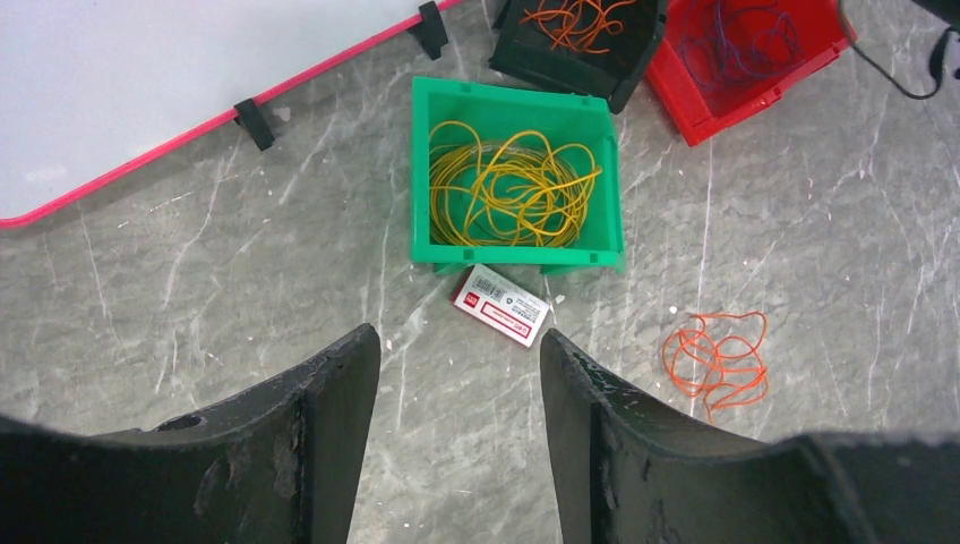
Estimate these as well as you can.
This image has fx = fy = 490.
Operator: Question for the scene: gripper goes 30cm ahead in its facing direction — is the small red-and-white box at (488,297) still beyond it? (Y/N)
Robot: N
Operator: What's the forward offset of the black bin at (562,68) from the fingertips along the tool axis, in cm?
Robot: 30cm
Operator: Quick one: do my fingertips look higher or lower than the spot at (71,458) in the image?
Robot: higher
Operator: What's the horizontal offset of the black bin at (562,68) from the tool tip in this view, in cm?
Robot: right 7cm
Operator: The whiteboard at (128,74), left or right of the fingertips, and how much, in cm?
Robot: left 21cm
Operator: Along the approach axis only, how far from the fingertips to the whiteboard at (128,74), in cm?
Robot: 19cm
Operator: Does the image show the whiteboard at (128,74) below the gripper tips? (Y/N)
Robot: N
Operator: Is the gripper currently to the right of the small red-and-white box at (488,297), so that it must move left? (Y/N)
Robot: N
